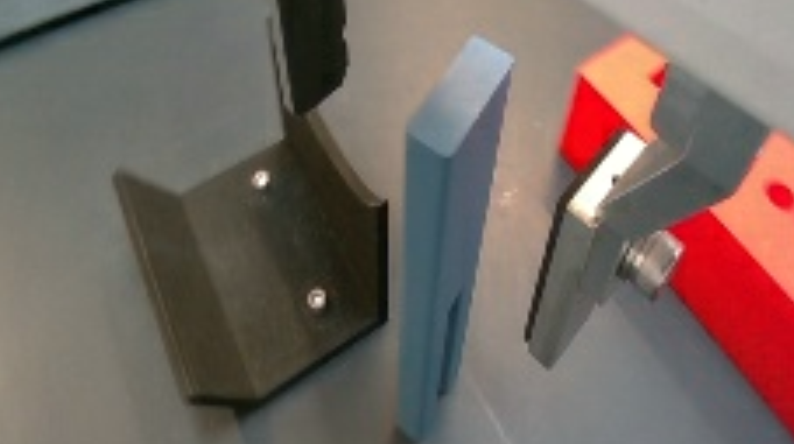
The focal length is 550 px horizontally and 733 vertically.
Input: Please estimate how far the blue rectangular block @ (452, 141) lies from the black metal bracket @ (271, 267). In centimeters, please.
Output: Estimated: 18.0 cm.
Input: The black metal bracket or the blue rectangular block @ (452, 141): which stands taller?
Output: The blue rectangular block is taller.
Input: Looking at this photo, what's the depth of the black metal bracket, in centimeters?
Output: Its depth is about 30.8 cm.
